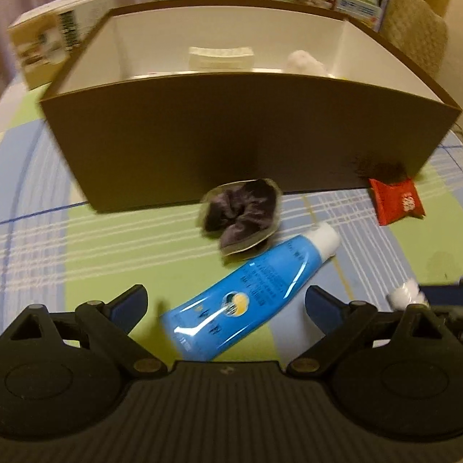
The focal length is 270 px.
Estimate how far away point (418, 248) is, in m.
0.22
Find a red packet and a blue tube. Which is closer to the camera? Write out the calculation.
Red packet: pixel (397, 201), depth ~ 22.3 cm
Blue tube: pixel (229, 310), depth ~ 17.6 cm
Comparison: 17.6 < 22.3
Closer: blue tube
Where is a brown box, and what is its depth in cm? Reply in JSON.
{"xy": [144, 129], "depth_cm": 15.6}
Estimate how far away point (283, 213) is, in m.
0.23
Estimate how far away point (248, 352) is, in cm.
16.9
